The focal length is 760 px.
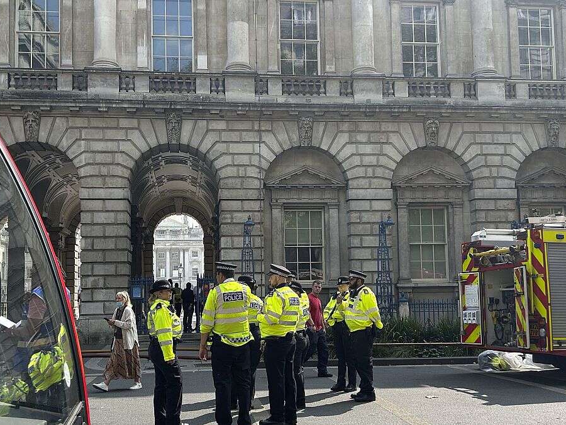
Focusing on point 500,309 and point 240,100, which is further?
point 240,100

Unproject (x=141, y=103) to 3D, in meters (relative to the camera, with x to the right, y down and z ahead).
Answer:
(-4.39, -3.39, 23.91)

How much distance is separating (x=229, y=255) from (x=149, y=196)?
13.8 m

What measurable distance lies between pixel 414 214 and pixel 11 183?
76.7 feet

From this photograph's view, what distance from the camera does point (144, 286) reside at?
24.4m

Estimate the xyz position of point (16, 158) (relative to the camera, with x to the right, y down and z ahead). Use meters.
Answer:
(-8.97, -1.80, 26.04)

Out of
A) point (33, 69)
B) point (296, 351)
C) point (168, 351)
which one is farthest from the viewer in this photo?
point (33, 69)

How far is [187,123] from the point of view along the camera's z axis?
24.3 m

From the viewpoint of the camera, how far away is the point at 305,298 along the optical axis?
1282cm

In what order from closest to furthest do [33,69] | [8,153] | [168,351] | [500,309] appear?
[8,153] < [168,351] < [500,309] < [33,69]

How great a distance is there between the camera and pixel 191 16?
2552 centimetres

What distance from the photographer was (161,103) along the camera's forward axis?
78.6 feet

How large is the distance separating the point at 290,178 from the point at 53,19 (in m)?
9.30

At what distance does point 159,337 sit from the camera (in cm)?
908

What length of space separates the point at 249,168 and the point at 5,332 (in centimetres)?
2201

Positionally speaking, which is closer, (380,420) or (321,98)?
(380,420)

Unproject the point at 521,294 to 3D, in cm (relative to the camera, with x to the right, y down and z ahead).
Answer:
(437, 150, 1379)

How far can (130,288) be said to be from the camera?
23.9 m

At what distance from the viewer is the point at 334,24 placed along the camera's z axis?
2582cm

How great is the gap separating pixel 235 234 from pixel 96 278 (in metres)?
4.44

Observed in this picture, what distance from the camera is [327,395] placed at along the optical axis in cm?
1279

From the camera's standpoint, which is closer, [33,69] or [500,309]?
[500,309]

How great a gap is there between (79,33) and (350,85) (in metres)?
8.93
